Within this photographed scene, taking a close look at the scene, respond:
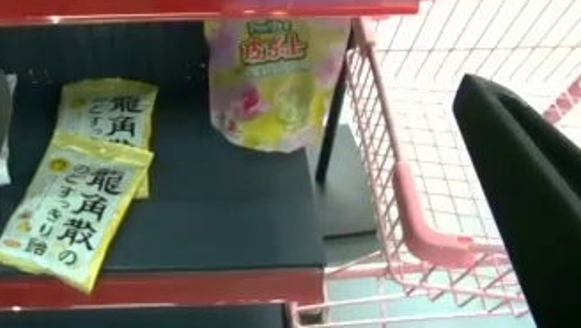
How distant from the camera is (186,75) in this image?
2.695 feet

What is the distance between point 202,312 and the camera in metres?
1.037

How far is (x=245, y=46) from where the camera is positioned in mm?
696

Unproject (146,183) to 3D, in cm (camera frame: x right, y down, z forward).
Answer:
(-17.8, 2.5, 71.4)

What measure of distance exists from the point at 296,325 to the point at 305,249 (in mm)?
379

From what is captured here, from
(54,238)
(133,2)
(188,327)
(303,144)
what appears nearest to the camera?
(133,2)

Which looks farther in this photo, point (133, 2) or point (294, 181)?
point (294, 181)

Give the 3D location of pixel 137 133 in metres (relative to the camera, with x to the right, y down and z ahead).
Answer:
(-0.196, -0.037, 0.736)

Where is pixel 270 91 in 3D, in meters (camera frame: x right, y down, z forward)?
(-0.026, -0.088, 0.719)

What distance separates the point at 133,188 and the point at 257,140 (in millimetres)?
170

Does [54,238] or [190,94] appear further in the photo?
[190,94]

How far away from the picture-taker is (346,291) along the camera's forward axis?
118.2cm

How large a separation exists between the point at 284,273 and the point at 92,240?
0.219 metres

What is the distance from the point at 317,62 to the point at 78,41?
0.325 m

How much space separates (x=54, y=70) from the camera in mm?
780

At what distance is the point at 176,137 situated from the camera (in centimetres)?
76.6

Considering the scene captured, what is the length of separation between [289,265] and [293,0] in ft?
1.309

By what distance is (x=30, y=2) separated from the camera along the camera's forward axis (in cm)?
32.0

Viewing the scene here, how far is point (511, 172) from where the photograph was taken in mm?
115

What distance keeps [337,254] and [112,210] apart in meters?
0.671

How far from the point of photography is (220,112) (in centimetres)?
76.0

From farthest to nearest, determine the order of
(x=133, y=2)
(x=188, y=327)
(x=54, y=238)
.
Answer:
(x=188, y=327), (x=54, y=238), (x=133, y=2)
